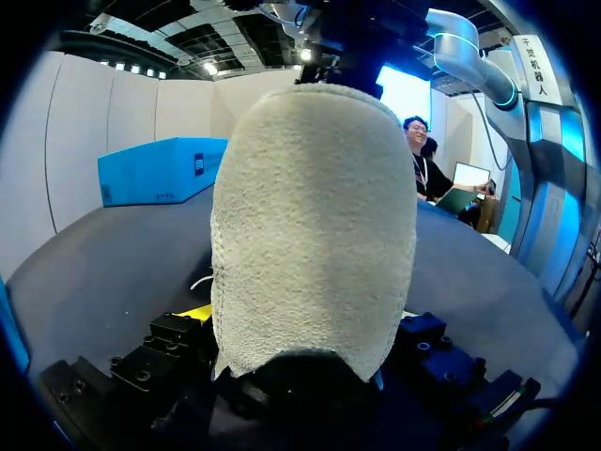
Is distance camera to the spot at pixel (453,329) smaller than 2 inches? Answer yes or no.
No
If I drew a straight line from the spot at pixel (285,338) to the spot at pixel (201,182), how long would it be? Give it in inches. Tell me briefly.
About 19.5 inches.
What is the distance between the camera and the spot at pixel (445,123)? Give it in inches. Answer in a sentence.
It's roughly 67.1 inches from the lens.
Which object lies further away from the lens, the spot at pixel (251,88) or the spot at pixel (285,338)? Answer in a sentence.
I think the spot at pixel (251,88).
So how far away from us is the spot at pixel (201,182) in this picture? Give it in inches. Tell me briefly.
Estimated at 17.9 inches.
